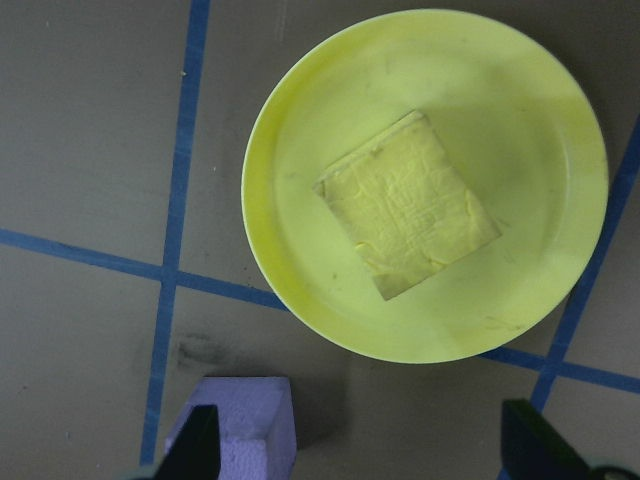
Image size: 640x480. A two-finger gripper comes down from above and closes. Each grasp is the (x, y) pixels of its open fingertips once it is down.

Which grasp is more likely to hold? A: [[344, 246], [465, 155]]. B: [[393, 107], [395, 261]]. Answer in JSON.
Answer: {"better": "A", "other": "finger_hits_object"}

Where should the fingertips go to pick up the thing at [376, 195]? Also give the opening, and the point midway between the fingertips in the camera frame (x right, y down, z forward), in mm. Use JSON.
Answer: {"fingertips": [[334, 239], [472, 153]], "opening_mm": 78, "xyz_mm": [38, -20, 226]}

